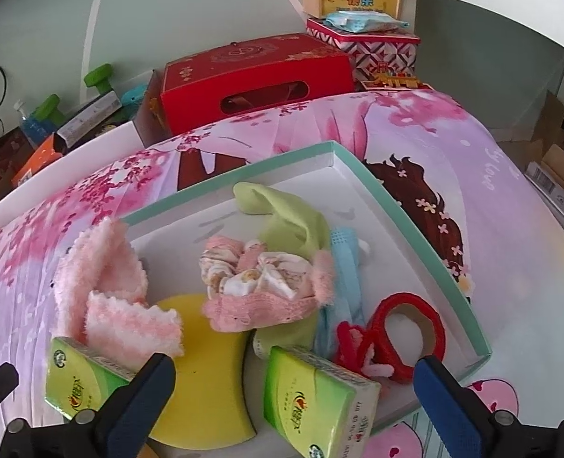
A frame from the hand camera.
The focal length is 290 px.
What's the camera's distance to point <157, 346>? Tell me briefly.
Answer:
Estimated at 13.7 cm.
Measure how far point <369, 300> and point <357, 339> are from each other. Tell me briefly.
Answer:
Around 5.6 cm, point to point.
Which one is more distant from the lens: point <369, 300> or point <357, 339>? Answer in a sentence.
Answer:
Point <369, 300> is further.
